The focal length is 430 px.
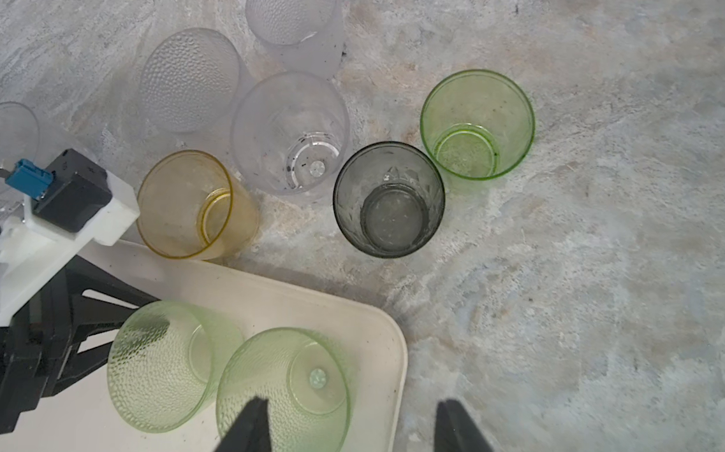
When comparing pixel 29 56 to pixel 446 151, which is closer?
pixel 446 151

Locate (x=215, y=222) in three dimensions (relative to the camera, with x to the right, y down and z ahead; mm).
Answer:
(-130, -4, 377)

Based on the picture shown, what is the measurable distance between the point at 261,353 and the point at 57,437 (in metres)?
0.241

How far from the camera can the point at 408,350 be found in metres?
0.342

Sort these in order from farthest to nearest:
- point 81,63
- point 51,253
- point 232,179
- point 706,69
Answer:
point 81,63 > point 706,69 > point 232,179 > point 51,253

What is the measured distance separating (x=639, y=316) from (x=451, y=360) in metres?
0.140

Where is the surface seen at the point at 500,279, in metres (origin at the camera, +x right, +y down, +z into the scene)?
(0.106, 0.038, 0.342)

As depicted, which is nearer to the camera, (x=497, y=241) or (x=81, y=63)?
(x=497, y=241)

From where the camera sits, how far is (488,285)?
34.2 centimetres

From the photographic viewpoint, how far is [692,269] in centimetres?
32.5

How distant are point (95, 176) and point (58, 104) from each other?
25.3cm

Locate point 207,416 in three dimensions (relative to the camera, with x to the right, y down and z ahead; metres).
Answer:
(-0.122, 0.138, 0.352)

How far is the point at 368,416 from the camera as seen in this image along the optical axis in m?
0.336

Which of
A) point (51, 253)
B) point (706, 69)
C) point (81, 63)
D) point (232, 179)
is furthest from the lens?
point (81, 63)

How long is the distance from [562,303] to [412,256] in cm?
11.6

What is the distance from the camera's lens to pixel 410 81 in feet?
1.236

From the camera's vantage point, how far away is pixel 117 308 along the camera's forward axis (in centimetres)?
29.6

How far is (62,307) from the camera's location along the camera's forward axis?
0.261m

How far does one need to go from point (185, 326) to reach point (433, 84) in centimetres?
26.7

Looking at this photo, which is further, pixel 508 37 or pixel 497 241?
pixel 508 37

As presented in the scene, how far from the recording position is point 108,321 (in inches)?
11.19

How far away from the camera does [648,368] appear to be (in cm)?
32.0

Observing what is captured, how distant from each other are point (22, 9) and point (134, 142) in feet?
0.726
